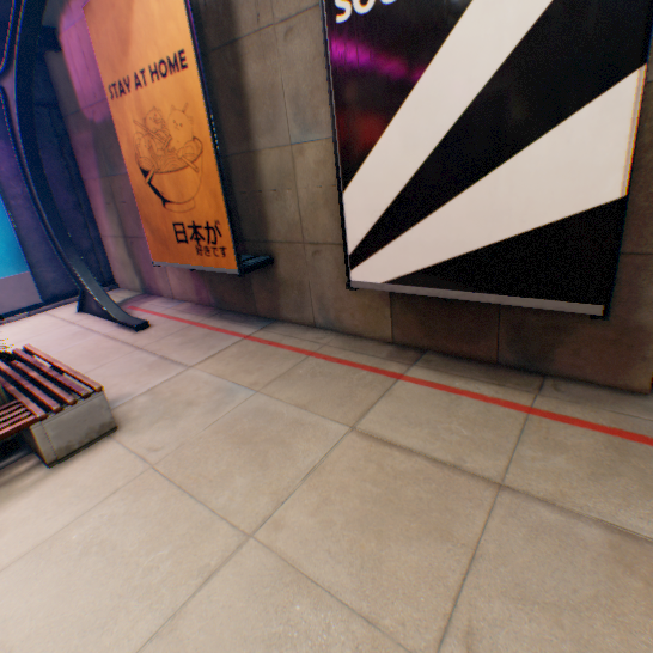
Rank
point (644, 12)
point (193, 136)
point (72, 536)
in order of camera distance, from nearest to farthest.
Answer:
point (644, 12)
point (72, 536)
point (193, 136)

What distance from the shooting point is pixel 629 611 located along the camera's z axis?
2.42 m

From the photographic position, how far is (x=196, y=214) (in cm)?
619

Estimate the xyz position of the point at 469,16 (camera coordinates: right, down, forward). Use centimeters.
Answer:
(117, -256, 304)

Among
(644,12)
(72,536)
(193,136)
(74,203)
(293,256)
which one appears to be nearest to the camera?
(644,12)

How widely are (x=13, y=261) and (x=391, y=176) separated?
9561 mm

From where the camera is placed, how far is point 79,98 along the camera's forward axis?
8526 mm

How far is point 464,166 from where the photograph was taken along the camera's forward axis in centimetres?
352

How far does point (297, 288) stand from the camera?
21.9 ft

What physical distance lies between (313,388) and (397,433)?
1.35m

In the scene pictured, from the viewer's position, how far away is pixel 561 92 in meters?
2.91

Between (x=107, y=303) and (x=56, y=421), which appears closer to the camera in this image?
(x=56, y=421)

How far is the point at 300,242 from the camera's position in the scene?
622 cm

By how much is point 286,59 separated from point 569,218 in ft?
13.9

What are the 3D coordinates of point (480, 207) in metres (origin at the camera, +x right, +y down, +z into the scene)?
(1.45, -1.13, 3.59)

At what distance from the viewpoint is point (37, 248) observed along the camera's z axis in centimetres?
937

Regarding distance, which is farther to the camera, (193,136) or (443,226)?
(193,136)

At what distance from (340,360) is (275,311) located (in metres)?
2.19

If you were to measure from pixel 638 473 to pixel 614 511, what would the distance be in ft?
1.75

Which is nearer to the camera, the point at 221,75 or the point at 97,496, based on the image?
the point at 97,496

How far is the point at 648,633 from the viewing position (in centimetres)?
231

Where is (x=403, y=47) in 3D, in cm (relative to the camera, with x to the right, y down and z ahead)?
(71, -258, 341)

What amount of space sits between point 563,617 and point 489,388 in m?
2.46
